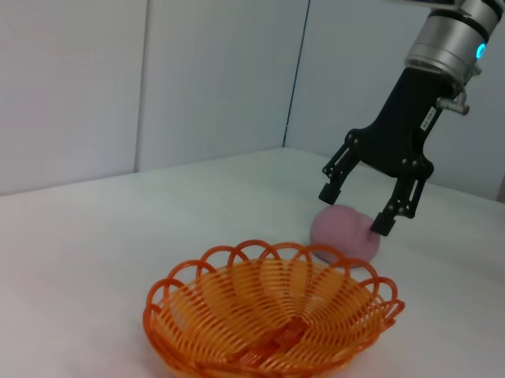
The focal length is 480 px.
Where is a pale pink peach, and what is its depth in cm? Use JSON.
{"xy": [339, 231], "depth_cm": 44.5}
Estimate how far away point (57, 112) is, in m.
0.497
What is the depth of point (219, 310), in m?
0.322
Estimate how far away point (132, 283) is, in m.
0.370
